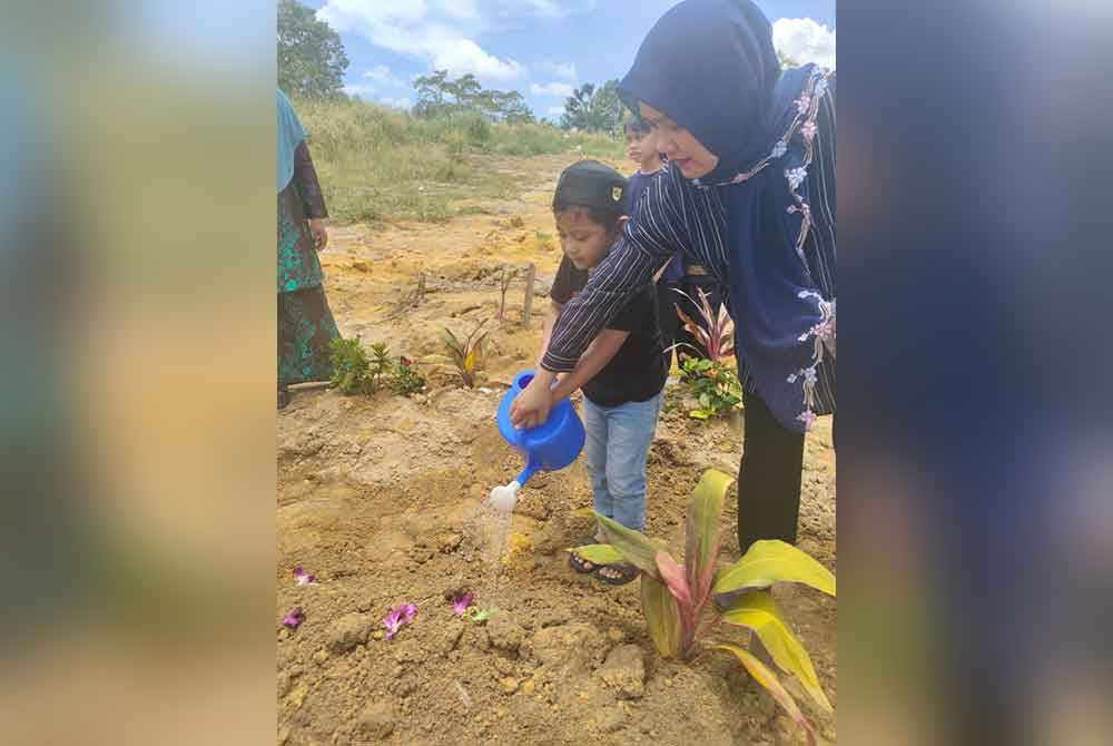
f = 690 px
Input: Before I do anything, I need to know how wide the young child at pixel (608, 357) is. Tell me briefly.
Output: Side to side, the width of the young child at pixel (608, 357) is about 0.30 m.
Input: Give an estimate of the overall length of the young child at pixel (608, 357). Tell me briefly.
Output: The estimate for the length of the young child at pixel (608, 357) is 1.06 m.
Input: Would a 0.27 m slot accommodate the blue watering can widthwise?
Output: yes
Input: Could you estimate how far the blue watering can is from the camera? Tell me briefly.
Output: Relative to the camera, the blue watering can sits at a depth of 1.63 m.
